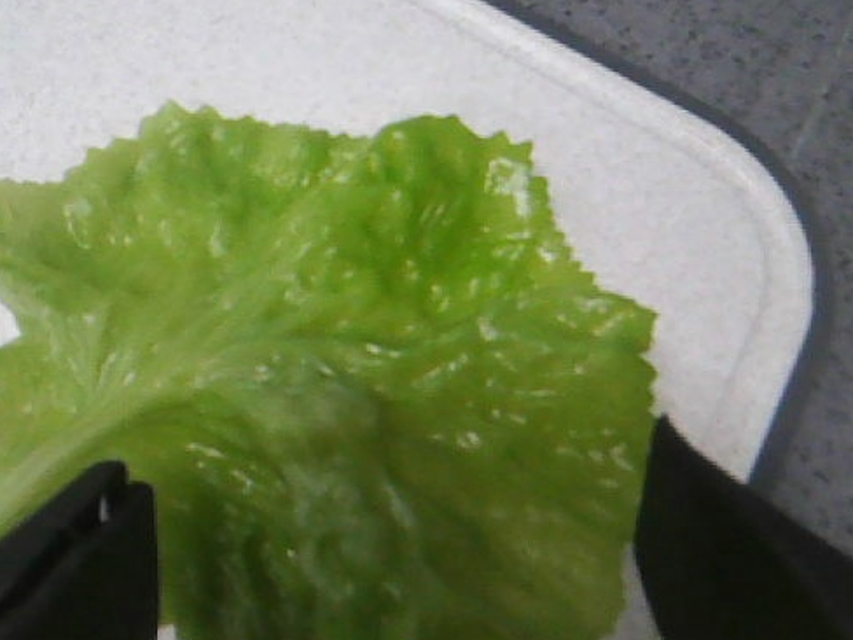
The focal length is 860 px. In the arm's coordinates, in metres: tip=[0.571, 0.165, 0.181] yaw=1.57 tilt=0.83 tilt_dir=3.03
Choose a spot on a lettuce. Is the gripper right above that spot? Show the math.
Lettuce: at (371, 385)
Where the gripper would land: (384, 542)
Gap right in the picture ≈ -0.002 m
Gap up in the picture ≈ 0.025 m
Picture right, in the arm's axes = (cos(yaw), sin(yaw)) = (cos(1.57), sin(1.57)) = (0.001, 1.000)
Picture up, in the arm's axes = (-sin(yaw), cos(yaw)) = (-1.000, 0.001)
Move = gap right × picture right + gap up × picture up = -0.002 × (0.001, 1.000) + 0.025 × (-1.000, 0.001) = (-0.025, -0.002) m
Target = tip + move = (0.571, 0.165) + (-0.025, -0.002) = (0.546, 0.163) m
Distance to move = √((-0.025)² + (-0.002)²) = 0.025 m
Lined up (within 0.02 m)? 0.025 ≥ 0.02, so no
